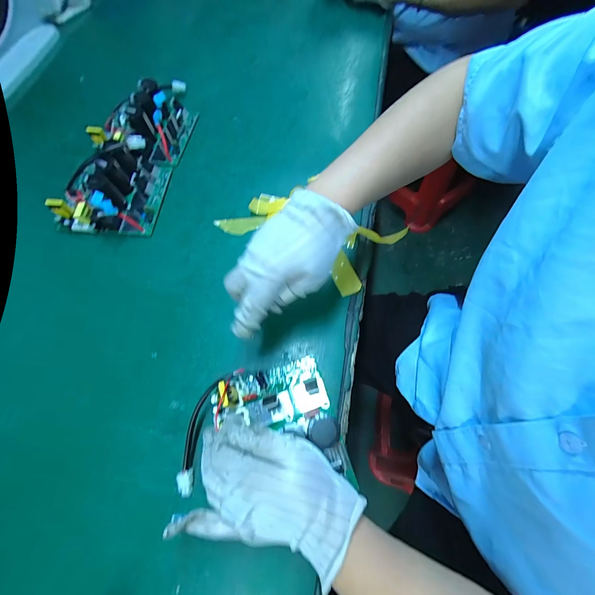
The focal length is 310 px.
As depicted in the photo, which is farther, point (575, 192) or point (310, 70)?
point (310, 70)

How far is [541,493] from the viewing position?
19.8 cm

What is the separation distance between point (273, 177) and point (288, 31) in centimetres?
38.9

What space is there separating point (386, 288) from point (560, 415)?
3.282 feet

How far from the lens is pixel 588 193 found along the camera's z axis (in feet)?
0.554

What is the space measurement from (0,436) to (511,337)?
1.697ft

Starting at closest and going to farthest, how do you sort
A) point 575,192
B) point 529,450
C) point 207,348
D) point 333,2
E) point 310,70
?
point 575,192 < point 529,450 < point 207,348 < point 310,70 < point 333,2

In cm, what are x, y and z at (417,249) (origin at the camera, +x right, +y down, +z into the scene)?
(48.9, -19.9, 125.2)

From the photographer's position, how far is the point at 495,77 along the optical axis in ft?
0.823

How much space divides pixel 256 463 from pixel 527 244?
0.852 feet

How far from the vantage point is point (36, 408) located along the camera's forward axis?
14.22 inches

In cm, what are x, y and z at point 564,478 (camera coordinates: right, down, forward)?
(16.1, 11.0, 18.7)

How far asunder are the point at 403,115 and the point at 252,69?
1.415 ft

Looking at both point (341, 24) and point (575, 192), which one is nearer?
point (575, 192)

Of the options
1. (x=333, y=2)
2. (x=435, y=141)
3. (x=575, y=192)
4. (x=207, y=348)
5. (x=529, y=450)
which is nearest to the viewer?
(x=575, y=192)

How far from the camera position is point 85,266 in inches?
16.56

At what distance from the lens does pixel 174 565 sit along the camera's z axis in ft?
0.978

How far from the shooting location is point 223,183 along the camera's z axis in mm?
468

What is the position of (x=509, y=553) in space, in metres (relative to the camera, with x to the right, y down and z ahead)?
(0.165, 0.199, 0.243)

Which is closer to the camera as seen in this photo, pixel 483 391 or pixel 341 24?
pixel 483 391

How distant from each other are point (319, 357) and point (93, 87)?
2.212 feet

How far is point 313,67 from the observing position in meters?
0.570

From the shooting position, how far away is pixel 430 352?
16.69 inches
